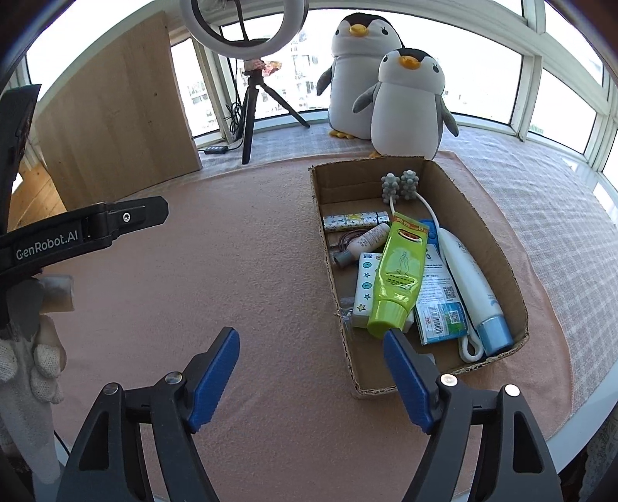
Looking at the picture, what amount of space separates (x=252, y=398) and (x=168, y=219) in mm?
333

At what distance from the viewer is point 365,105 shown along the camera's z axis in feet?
1.077

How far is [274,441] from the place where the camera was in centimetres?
16.9

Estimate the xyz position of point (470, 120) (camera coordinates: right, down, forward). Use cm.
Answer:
(47.0, -43.3, 48.0)

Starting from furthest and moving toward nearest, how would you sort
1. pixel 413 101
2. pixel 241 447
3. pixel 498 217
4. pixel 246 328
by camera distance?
pixel 498 217 > pixel 413 101 > pixel 246 328 > pixel 241 447

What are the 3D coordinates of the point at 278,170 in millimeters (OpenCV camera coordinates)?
(-55, -171, 392)

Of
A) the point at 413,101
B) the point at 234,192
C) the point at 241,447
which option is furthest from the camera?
the point at 234,192

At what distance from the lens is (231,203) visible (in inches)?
14.00

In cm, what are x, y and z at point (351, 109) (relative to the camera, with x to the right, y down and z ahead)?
(7.8, -30.3, 37.8)

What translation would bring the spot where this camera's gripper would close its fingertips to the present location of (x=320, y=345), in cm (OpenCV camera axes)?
(0.8, 3.7, 8.8)

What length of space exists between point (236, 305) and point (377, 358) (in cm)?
15.7

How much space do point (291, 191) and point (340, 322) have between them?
252 mm

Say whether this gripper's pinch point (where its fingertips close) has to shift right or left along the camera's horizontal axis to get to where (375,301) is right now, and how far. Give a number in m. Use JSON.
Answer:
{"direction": "right", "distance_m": 0.048}

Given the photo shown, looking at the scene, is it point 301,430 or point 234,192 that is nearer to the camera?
point 301,430

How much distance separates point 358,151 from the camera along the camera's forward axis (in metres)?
0.397

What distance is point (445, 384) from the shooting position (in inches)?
2.63

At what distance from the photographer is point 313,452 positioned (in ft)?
0.526

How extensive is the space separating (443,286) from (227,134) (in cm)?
54.7

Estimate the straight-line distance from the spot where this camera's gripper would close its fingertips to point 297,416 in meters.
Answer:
0.108

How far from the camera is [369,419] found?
0.172 meters

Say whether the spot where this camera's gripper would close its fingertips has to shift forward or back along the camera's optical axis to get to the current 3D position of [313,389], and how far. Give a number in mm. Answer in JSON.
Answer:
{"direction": "forward", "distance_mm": 65}

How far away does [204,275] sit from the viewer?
0.921 ft

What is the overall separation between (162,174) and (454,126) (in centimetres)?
58.9

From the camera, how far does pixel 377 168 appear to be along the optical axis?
0.283 meters

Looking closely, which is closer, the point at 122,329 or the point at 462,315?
the point at 462,315

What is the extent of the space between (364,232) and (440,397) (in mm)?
228
